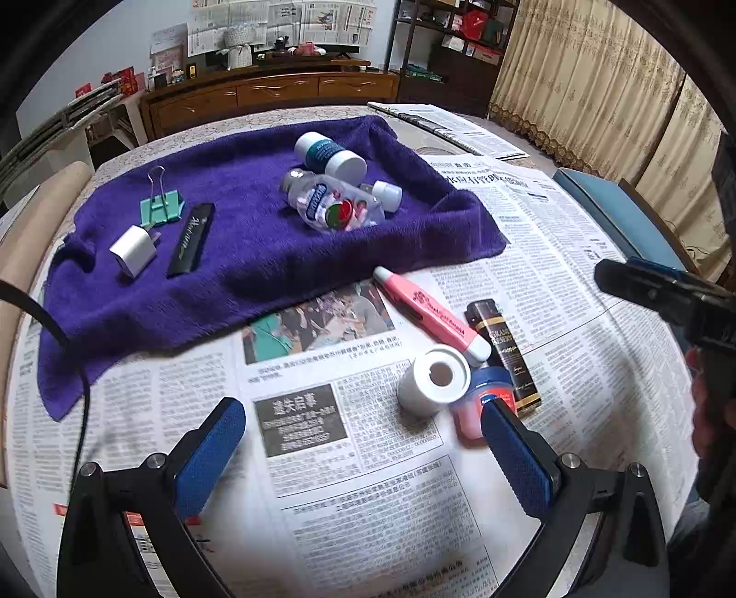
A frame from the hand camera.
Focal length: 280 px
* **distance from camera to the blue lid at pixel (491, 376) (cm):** 13.5
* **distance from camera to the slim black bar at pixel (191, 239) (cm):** 17.1
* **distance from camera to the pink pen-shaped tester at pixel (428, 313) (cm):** 16.3
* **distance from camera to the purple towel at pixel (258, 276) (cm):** 14.2
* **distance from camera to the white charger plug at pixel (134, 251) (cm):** 14.8
